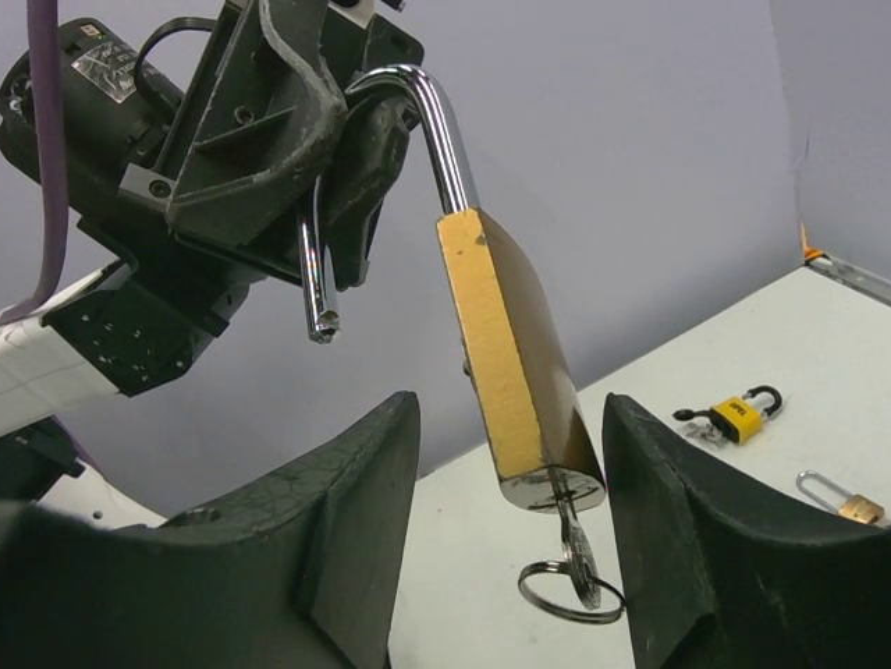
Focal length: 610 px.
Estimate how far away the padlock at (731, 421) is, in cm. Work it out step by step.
Real size ~ 5.0 cm
Opposite edges: (725, 400), (739, 444)
Apparent size = sqrt((739 - 725)**2 + (444 - 400)**2) = 46 px
Depth = focal length * real size / apparent size = 610 * 5.0 / 46 = 66.3 cm
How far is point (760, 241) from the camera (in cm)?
88.8
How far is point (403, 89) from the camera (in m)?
0.139
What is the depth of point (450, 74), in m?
0.643
